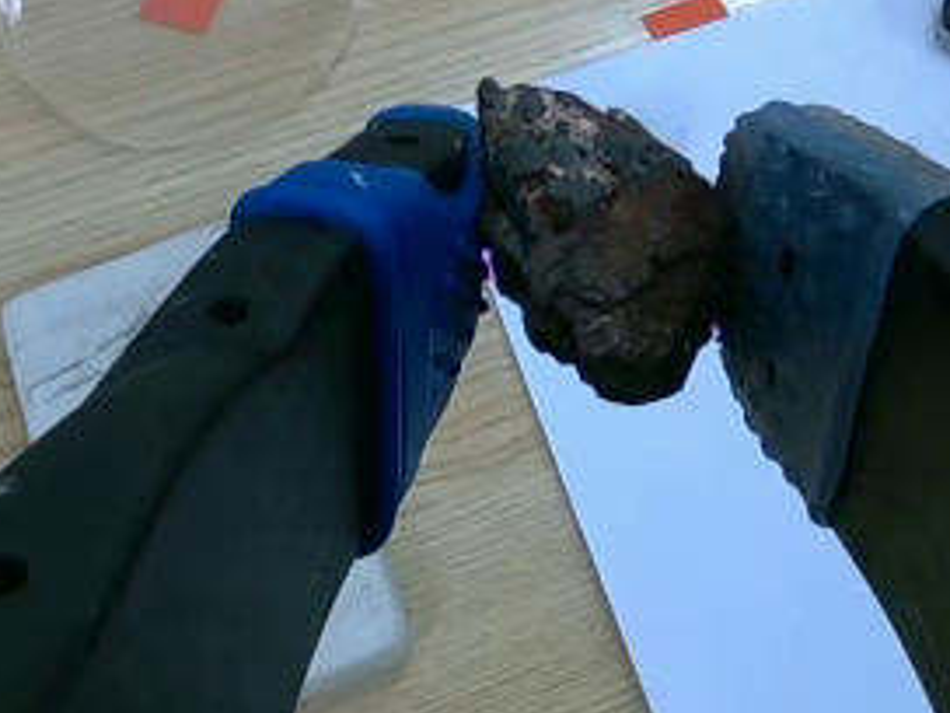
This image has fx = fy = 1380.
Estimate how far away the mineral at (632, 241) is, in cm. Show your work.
True span ≈ 2.4 cm
Edges: (483, 241), (728, 241)
Span in the image = 728 − 483 = 245 px
Depth = focal length × true span / span in the image = 1380 × 2.4 / 245 = 13.5 cm
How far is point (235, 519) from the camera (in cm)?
9.2
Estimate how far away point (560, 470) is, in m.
0.29
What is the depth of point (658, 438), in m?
0.29
